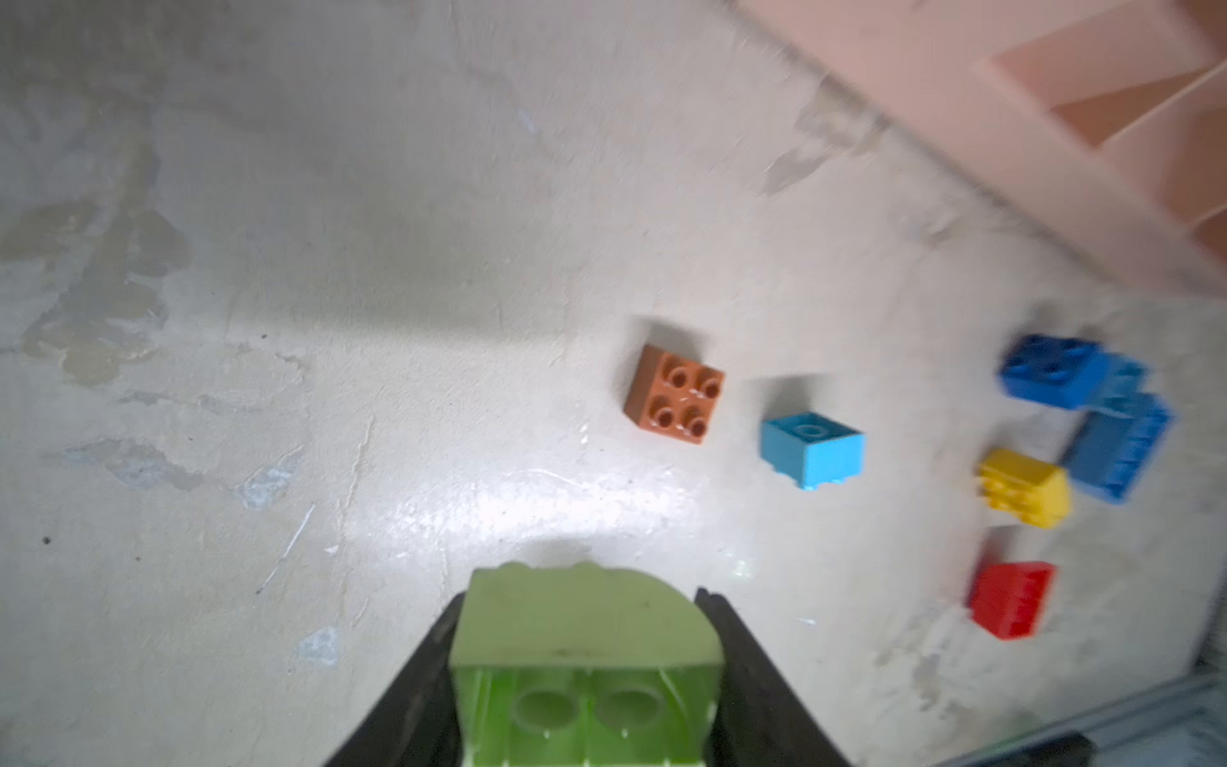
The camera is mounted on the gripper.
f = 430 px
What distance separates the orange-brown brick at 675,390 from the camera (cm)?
That's 17.0 centimeters.
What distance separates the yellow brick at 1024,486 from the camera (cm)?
That's 24.2 centimeters.
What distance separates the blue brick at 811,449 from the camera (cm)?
That's 18.4 centimeters.
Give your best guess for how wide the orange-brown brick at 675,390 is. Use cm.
Probably around 3.5 centimeters.
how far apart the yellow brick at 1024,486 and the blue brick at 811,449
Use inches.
Roughly 6.4 inches.
